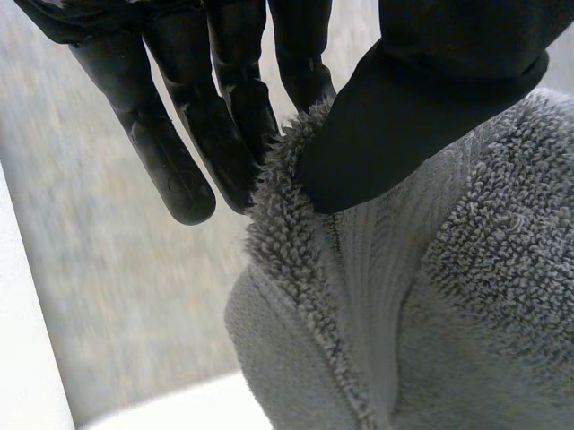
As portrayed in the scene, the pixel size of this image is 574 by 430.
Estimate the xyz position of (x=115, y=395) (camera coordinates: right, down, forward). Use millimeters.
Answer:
(-327, 337, 660)

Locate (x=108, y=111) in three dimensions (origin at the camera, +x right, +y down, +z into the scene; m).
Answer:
(-0.335, -0.200, 0.656)

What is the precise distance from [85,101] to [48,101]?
0.06 m

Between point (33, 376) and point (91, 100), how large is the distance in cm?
49.2

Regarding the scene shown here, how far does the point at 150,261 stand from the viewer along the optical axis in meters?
0.67

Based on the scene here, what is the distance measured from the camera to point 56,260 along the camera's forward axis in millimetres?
642

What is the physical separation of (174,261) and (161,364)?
0.20 m

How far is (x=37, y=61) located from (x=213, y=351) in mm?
631

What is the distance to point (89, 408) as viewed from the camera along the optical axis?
0.65 m

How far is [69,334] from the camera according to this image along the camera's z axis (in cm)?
64.6

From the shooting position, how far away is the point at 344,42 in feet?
2.44

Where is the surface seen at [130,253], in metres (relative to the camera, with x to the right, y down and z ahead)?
(-0.298, 0.068, 0.665)

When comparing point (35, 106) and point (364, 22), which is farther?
point (364, 22)

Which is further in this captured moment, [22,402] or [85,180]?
[85,180]

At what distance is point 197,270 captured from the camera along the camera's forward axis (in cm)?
68.7

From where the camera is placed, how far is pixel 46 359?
0.61 metres

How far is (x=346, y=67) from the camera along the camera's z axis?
0.75 m

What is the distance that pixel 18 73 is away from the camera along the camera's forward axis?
626 millimetres

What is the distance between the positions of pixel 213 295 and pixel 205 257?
0.248 feet

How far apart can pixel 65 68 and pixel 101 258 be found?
1.168 feet
